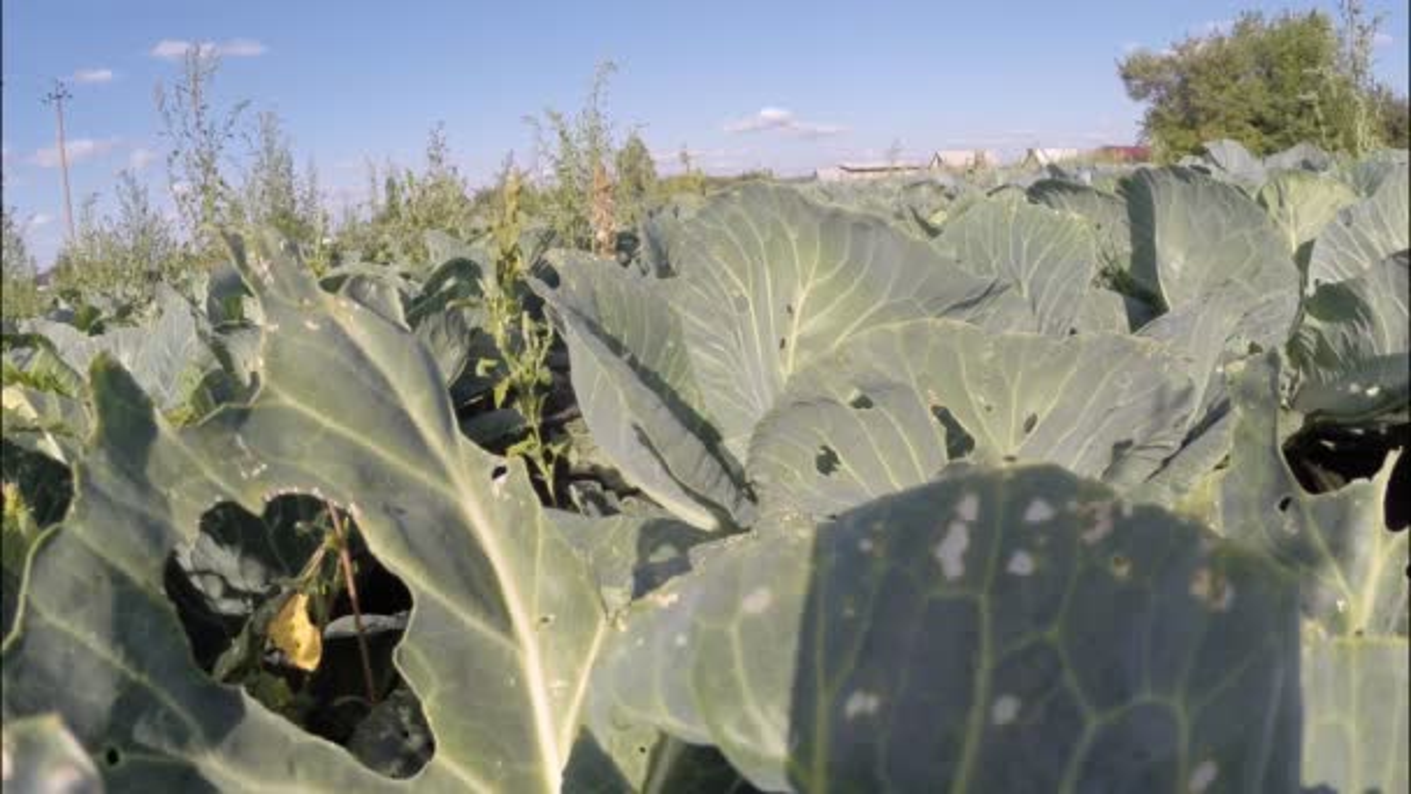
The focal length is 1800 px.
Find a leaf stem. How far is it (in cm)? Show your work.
Position in the image: (353, 600)
Edges: (330, 504), (374, 704)
Size in the image = √((374 − 330)² + (704 − 504)²) = 205 px
Physical size ≈ 13.4 cm
Depth = focal length × physical size ÷ size in the image = 1800 × 13.4 ÷ 205 = 117.7 cm
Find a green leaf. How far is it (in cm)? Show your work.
Position in the image: (966, 409)
Edges: (753, 442), (1189, 386)
Size in the image = √((1189 − 753)² + (442 − 386)²) = 440 px
Physical size ≈ 28.8 cm
Depth = focal length × physical size ÷ size in the image = 1800 × 28.8 ÷ 440 = 117.8 cm
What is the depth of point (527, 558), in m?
0.998
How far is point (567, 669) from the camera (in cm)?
99.6
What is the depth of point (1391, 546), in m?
0.974
